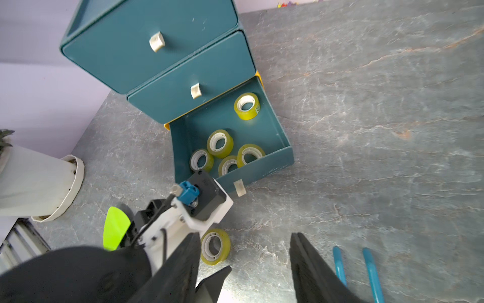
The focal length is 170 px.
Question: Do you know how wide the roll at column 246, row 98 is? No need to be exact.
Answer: 2 in.

